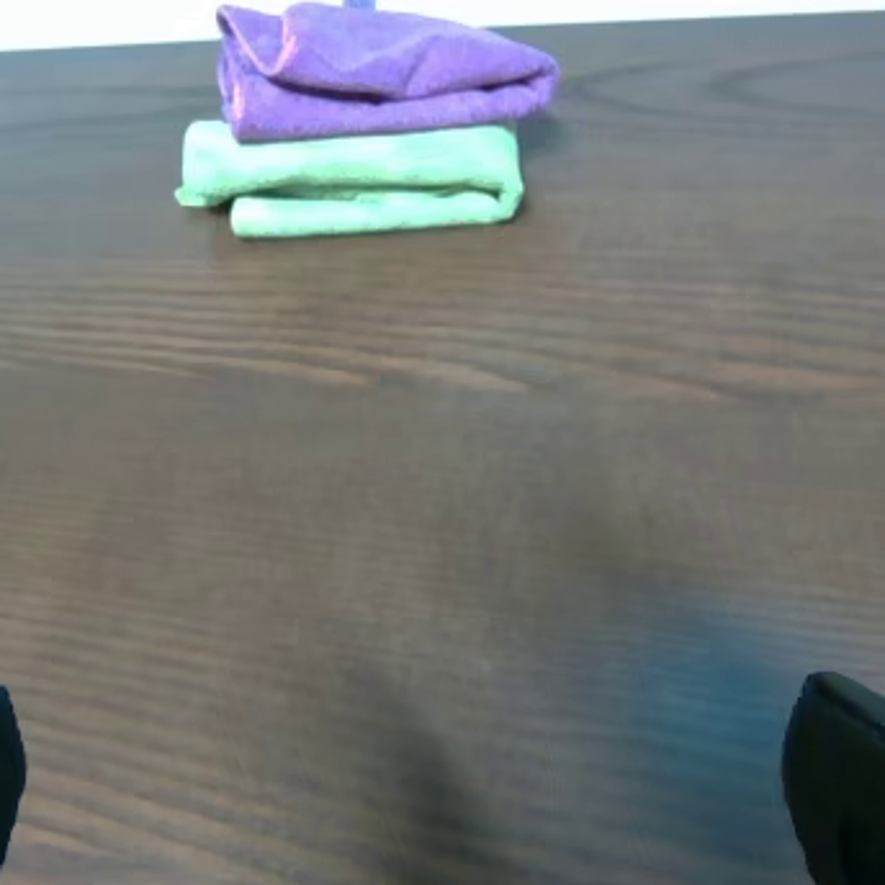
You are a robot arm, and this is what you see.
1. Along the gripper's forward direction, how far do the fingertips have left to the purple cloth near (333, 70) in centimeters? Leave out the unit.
32.6
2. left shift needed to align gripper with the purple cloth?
Yep
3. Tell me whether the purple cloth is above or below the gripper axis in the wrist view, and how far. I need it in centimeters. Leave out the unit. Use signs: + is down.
-5.0
